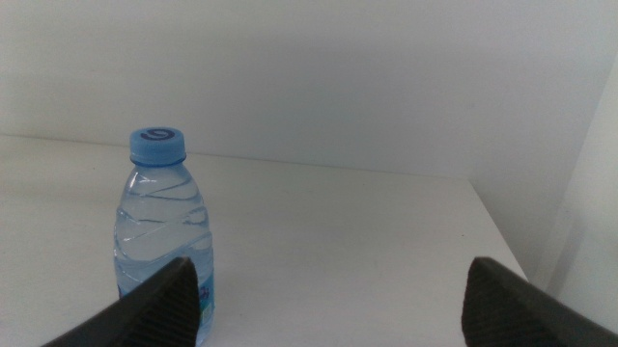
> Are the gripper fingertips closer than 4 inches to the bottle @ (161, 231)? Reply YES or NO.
NO
